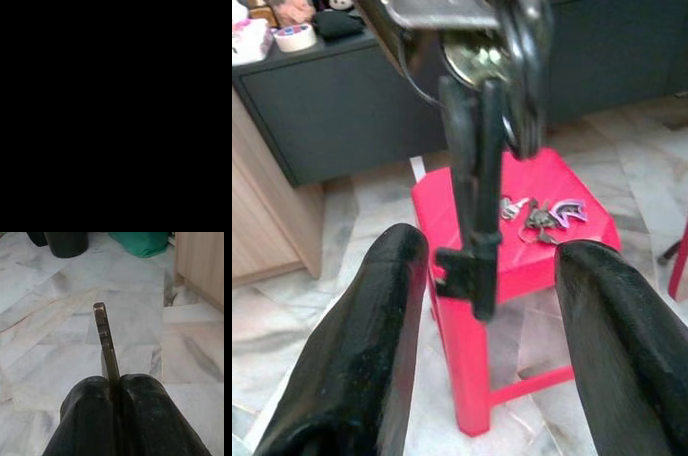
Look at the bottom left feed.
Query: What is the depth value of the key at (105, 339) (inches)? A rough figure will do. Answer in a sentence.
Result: That's 4 in.
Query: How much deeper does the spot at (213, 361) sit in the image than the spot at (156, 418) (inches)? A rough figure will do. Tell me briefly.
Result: Around 43 in, I think.
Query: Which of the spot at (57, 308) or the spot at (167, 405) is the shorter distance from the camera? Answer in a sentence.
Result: The nearer one is the spot at (167, 405).
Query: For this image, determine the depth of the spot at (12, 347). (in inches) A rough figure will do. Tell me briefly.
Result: Close to 53 in.
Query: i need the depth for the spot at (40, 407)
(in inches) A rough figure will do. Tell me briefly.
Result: Looks like 44 in.
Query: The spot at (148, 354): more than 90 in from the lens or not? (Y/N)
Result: N.
